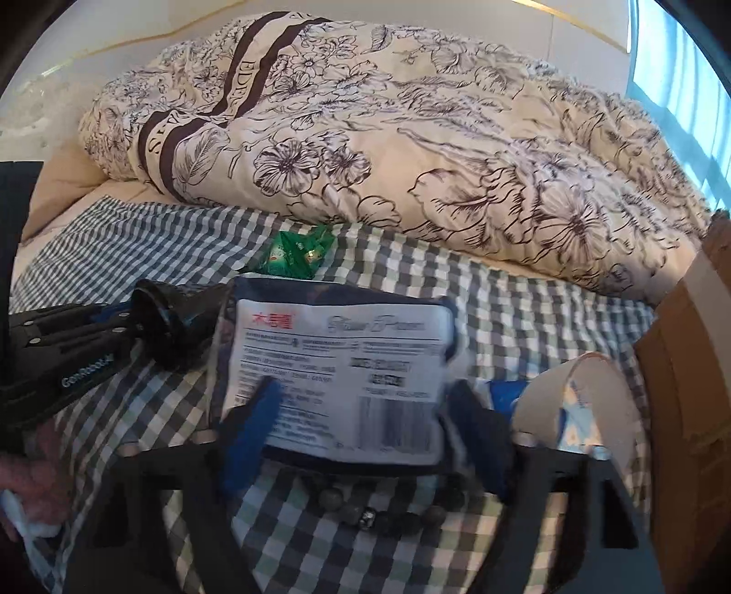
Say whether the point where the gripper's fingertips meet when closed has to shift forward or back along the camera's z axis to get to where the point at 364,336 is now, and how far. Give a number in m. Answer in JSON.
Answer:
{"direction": "back", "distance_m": 0.025}

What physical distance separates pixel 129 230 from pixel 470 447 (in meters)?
0.41

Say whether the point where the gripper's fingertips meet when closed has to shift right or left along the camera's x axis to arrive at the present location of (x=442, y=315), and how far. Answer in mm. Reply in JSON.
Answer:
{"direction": "right", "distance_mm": 28}

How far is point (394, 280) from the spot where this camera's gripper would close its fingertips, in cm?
9.7

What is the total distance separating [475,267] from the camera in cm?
21.9

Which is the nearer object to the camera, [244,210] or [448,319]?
[448,319]

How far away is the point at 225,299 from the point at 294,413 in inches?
2.52

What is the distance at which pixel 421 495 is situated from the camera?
11.1 centimetres

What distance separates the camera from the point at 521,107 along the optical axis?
294mm

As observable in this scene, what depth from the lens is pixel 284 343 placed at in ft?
0.37

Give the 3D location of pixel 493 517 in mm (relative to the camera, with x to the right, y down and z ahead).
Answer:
(63, 104, 100)

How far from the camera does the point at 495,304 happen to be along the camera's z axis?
0.20m

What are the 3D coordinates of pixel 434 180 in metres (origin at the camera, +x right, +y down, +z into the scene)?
(0.058, -0.106, 0.215)

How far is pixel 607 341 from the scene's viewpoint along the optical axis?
17.2cm

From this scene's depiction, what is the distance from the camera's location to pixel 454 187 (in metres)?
0.21

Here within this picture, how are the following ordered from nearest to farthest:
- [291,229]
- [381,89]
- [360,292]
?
[360,292] → [291,229] → [381,89]

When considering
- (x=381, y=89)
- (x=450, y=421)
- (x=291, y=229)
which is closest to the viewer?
(x=450, y=421)

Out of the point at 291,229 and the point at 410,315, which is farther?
the point at 291,229

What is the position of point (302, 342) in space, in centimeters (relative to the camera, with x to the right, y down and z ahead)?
(-2.5, 1.4, 11.0)

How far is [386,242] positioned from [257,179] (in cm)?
14.1

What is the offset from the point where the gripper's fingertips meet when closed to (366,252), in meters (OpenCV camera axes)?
(0.000, -0.079, 0.086)

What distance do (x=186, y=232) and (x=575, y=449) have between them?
375mm

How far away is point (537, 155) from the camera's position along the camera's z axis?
223 millimetres

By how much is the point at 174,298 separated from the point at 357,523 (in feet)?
0.47

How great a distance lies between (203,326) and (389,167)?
19.1cm

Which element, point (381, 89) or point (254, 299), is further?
point (381, 89)

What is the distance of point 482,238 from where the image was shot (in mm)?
222
